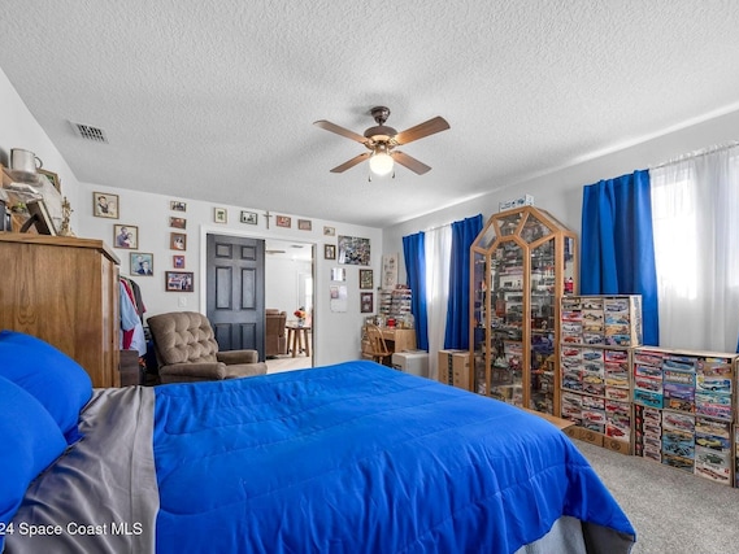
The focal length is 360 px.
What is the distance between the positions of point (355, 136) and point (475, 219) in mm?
2543

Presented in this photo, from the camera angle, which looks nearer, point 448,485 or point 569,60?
point 448,485

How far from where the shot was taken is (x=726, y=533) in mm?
1751

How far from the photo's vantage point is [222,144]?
2988mm

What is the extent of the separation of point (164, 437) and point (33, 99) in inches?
94.5

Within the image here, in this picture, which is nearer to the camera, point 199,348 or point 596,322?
point 596,322

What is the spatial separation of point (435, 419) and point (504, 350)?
8.39 feet

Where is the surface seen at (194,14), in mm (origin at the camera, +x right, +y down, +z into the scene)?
(-788, -1184, 1635)

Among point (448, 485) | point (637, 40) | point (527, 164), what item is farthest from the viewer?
point (527, 164)

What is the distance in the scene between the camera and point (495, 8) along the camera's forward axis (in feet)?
5.08

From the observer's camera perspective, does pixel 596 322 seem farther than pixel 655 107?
Yes

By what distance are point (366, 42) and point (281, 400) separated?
185 centimetres

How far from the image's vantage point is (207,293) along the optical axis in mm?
4701

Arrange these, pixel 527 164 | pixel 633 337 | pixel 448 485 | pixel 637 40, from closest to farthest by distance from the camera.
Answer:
pixel 448 485, pixel 637 40, pixel 633 337, pixel 527 164

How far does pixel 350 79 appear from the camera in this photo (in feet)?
6.79

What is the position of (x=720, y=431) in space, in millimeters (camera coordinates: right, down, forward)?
(2296, 1011, 2241)

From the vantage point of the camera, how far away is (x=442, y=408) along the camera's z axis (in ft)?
5.31

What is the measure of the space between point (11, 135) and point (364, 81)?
6.87 ft

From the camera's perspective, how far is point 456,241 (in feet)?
15.2

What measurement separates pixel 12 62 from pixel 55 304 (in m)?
1.34

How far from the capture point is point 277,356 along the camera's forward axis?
7516 mm

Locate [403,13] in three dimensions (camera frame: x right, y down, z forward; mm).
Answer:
(155, -1187, 1596)

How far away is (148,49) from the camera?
6.13 ft
